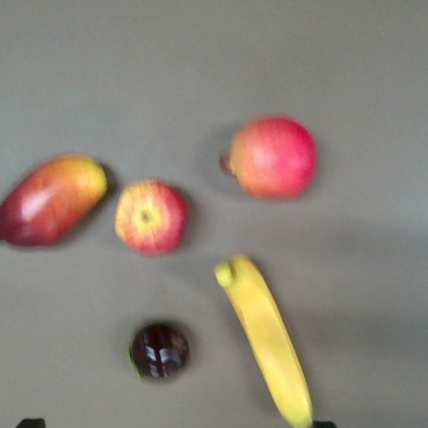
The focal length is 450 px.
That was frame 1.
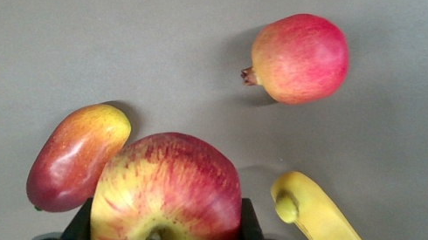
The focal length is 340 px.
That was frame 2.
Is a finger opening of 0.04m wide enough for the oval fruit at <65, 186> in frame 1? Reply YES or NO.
NO.
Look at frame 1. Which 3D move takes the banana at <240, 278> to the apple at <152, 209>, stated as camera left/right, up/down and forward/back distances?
Left 0.079m; up 0.062m; back 0.001m.
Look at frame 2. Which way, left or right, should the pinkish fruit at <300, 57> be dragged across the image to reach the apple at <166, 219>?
Left.
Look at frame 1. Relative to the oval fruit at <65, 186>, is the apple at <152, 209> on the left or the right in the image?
Right.
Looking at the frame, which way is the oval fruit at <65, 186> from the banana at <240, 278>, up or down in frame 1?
Up.
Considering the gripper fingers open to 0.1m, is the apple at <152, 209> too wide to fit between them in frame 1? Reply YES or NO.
NO.
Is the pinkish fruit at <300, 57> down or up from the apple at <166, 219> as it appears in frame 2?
Up.
